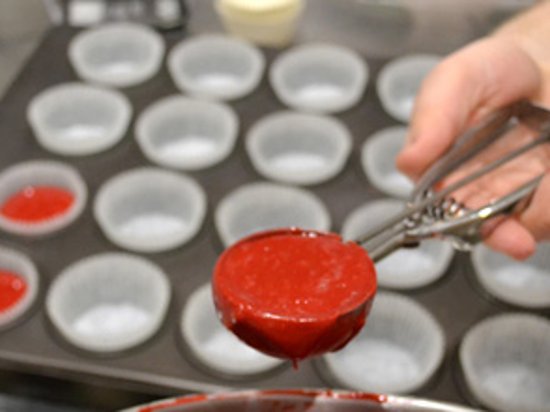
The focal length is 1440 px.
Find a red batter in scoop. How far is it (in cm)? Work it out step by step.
Position in the image: (294, 291)
Opposite edges: (212, 291), (375, 293)
Size in the image = sqrt((375 - 212)^2 + (293 - 291)^2) = 163 px
Physical size: about 6.8 cm
Depth = focal length * physical size / size in the image = 1440 * 6.8 / 163 = 60.1 cm
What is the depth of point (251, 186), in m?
0.841
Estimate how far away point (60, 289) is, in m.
0.780
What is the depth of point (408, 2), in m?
1.022
